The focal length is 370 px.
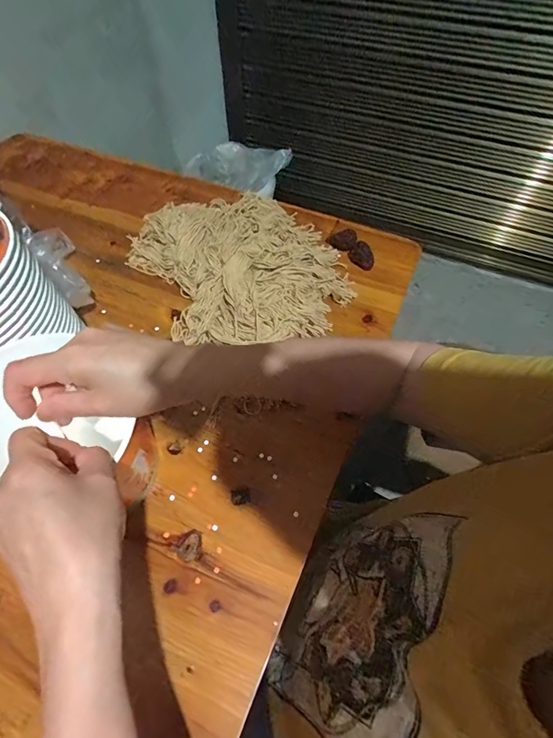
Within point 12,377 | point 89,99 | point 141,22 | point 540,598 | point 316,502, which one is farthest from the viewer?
point 89,99

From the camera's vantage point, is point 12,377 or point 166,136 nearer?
point 12,377

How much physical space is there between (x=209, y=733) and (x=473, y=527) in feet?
0.897

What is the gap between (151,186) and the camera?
0.664 metres

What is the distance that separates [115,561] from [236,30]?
146.8 cm

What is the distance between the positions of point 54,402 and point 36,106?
153.2 centimetres

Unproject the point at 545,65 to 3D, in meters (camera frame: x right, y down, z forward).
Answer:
(0.134, -0.151, 0.183)

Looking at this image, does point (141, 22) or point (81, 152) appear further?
point (141, 22)

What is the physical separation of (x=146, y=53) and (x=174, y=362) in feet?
4.284

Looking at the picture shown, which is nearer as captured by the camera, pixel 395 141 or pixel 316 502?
pixel 316 502

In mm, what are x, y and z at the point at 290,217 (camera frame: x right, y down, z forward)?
(23, -248, 602)

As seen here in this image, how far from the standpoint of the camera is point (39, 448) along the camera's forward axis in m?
0.232

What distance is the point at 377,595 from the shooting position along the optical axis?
0.274 meters

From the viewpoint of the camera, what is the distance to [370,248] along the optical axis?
55.3 centimetres

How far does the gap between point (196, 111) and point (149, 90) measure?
15.8cm

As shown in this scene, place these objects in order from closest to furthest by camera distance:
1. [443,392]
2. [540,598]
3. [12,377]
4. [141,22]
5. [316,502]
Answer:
[540,598], [12,377], [443,392], [316,502], [141,22]

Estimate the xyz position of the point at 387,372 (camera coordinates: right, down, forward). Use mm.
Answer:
(101, 3, 334)

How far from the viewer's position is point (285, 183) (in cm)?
154.9

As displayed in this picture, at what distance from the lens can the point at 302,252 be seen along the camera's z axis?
20.09 inches

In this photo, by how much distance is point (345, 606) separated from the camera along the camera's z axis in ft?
1.010

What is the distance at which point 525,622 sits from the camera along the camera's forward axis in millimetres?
174

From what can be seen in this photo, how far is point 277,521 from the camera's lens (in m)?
0.377

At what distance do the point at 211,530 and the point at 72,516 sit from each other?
191mm
